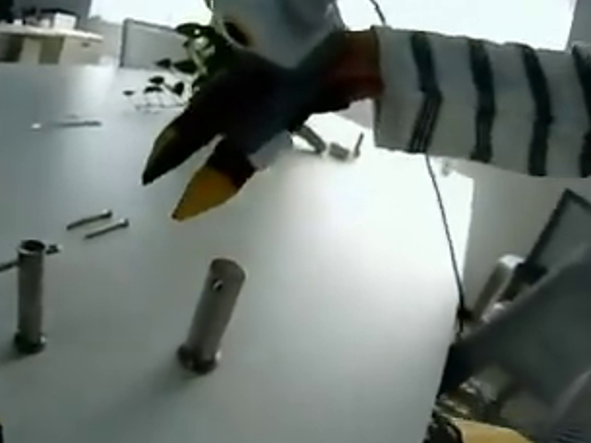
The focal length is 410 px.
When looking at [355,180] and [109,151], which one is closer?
[109,151]

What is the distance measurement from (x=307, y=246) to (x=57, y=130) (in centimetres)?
38.0

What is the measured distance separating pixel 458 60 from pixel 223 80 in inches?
7.04

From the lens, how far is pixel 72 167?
40.0cm

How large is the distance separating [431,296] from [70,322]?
373 mm

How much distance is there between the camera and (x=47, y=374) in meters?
0.167

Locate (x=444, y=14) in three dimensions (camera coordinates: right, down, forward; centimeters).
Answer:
(98.2, -126.4, 216.7)

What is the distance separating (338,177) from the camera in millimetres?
790

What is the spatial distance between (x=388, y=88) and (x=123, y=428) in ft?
0.908

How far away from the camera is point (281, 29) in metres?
0.230

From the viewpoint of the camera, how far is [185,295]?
0.914 ft

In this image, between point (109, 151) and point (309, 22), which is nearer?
point (309, 22)

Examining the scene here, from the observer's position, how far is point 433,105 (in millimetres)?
282

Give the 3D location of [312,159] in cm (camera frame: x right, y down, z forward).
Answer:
(3.9, -12.9, 84.7)

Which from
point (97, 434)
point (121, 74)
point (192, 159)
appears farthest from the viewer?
point (121, 74)

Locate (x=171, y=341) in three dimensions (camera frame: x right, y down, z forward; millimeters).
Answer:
(-74, 73, 231)

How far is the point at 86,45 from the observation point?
2821 mm

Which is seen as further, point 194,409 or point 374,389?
point 374,389

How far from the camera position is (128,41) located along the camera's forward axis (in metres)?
1.533

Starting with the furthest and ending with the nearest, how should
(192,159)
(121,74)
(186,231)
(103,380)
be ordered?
1. (121,74)
2. (192,159)
3. (186,231)
4. (103,380)

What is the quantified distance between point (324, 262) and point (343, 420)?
20.6 centimetres

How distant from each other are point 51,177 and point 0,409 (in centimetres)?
28.6

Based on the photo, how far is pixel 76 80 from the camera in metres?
0.858
